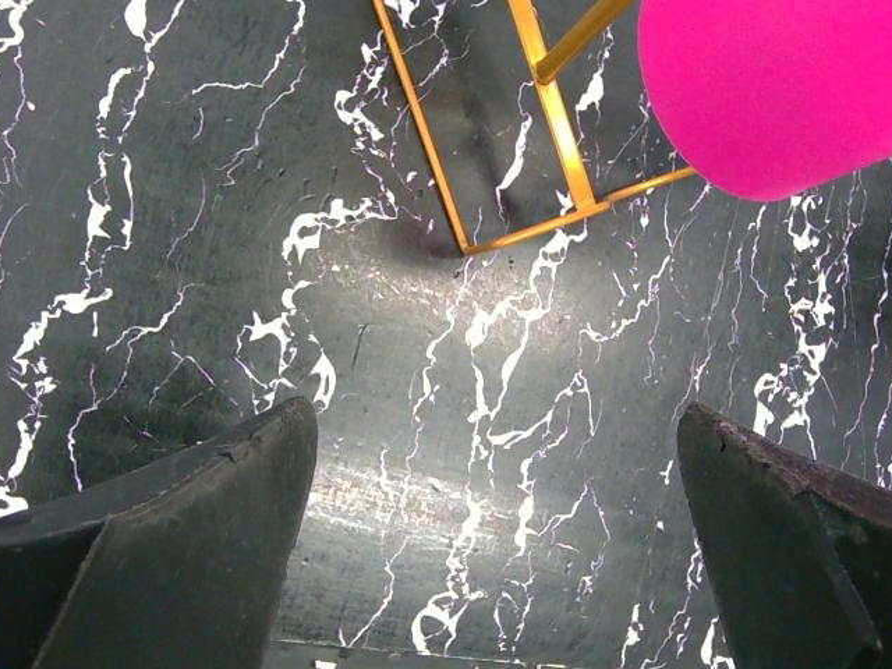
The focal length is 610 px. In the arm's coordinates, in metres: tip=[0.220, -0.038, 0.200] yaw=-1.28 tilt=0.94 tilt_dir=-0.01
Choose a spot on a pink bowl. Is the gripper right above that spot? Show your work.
Pink bowl: at (804, 87)
Going straight down, the gripper lands at: (368, 374)
Offset right in the picture ~ 0.070 m
Offset up in the picture ~ 0.080 m
Picture right, in the arm's axes = (cos(yaw), sin(yaw)) = (cos(-1.28), sin(-1.28)) = (0.287, -0.958)
Picture up, in the arm's axes = (-sin(yaw), cos(yaw)) = (0.958, 0.287)
Move = offset right * picture right + offset up * picture up = 0.070 * (0.287, -0.958) + 0.080 * (0.958, 0.287) = (0.097, -0.044) m
New position = tip + move = (0.220, -0.038) + (0.097, -0.044) = (0.317, -0.082) m
Distance to move = sqrt(0.097**2 + (-0.044)**2) = 0.107 m
Lined up (within 0.02 m)? 0.107 >= 0.02, so no
